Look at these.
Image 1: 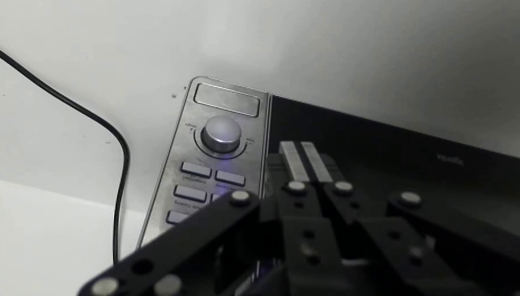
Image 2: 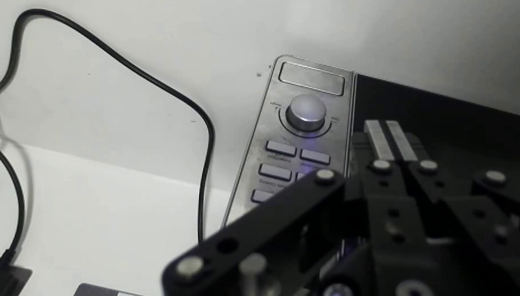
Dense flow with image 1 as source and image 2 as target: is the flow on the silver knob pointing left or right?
right

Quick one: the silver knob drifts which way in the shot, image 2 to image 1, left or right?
left

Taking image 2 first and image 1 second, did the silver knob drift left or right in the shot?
left

